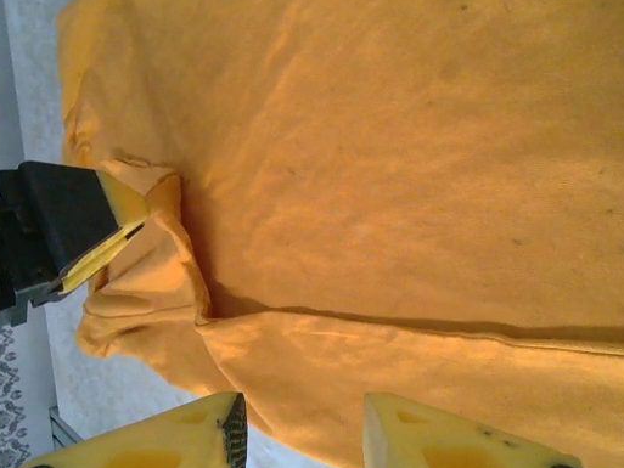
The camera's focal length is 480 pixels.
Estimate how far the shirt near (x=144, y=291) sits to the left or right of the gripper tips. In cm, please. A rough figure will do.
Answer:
Left: 13 centimetres
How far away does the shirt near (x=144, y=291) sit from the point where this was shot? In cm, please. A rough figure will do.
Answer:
39 centimetres
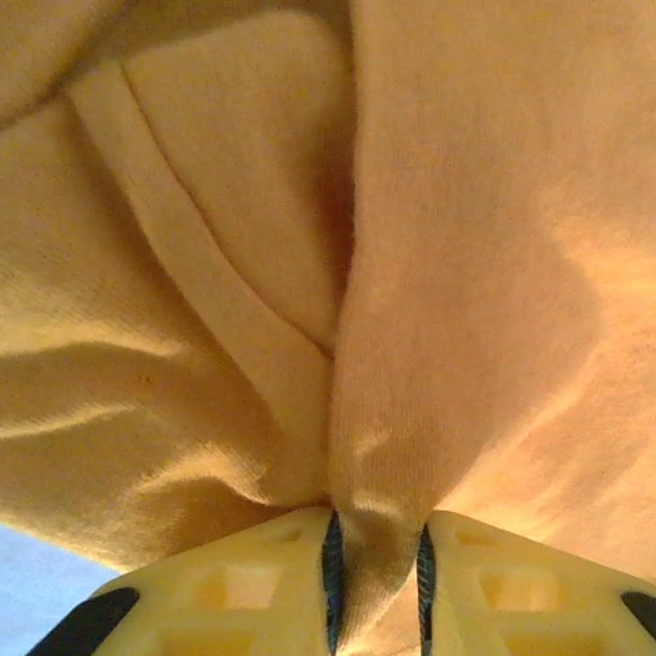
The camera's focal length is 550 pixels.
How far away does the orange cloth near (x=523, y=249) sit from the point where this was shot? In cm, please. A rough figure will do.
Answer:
9 centimetres
